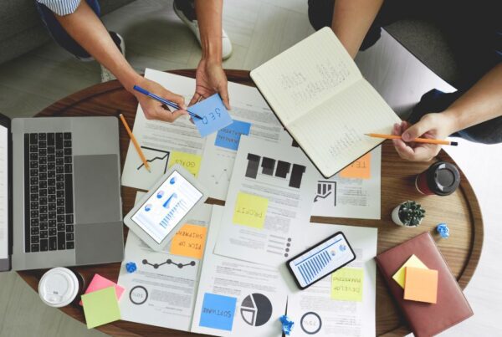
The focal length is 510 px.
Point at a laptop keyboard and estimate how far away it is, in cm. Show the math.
Pixel: (48, 192)
Opposite edges: (48, 133), (48, 250)
Span in pixels = 250 - 133 = 117 px
Actual span: about 26.2 cm
Depth = focal length * actual span / span in pixels = 510 * 26.2 / 117 = 114.2 cm
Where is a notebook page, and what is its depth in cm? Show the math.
Pixel: (344, 127)
Opposite edges: (305, 151), (384, 101)
Span in pixels = sqrt((384 - 305)^2 + (151 - 101)^2) = 93 px
Actual span: about 20.0 cm
Depth = focal length * actual span / span in pixels = 510 * 20.0 / 93 = 109.7 cm
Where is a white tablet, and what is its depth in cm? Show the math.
Pixel: (165, 207)
Opposite edges: (140, 237), (192, 175)
Span in pixels = sqrt((192 - 140)^2 + (237 - 175)^2) = 81 px
Actual span: about 18.2 cm
Depth = focal length * actual span / span in pixels = 510 * 18.2 / 81 = 114.6 cm
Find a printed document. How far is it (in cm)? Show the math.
Pixel: (161, 280)
Opposite edges: (145, 322), (200, 205)
Span in pixels = sqrt((200 - 145)^2 + (322 - 205)^2) = 129 px
Actual span: about 28.4 cm
Depth = focal length * actual span / span in pixels = 510 * 28.4 / 129 = 112.3 cm
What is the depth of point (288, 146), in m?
1.187
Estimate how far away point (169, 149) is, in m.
1.178
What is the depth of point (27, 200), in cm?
114.0
